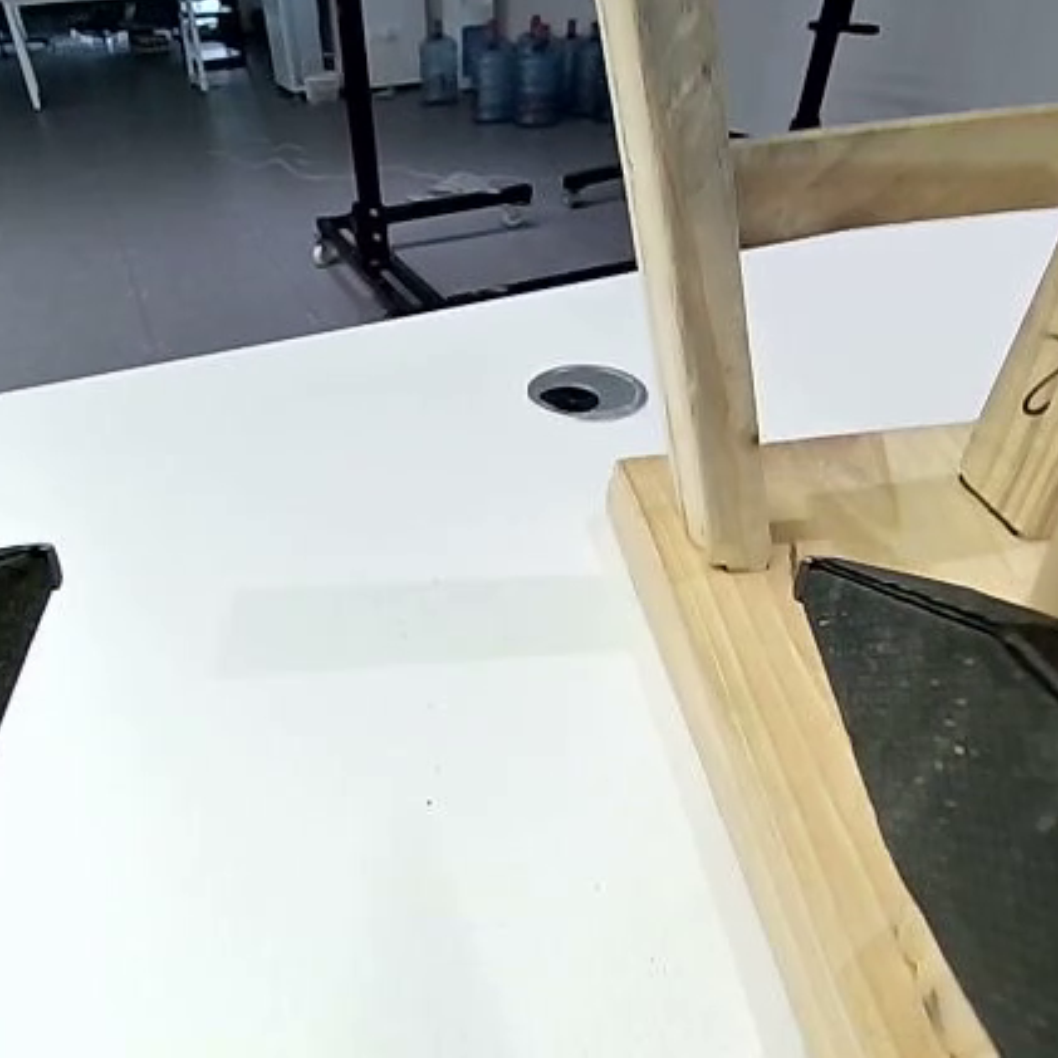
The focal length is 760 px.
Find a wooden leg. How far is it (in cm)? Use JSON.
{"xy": [662, 129], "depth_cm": 18.6}
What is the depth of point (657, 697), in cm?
22.5
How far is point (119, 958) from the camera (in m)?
0.177
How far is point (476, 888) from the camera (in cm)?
18.7
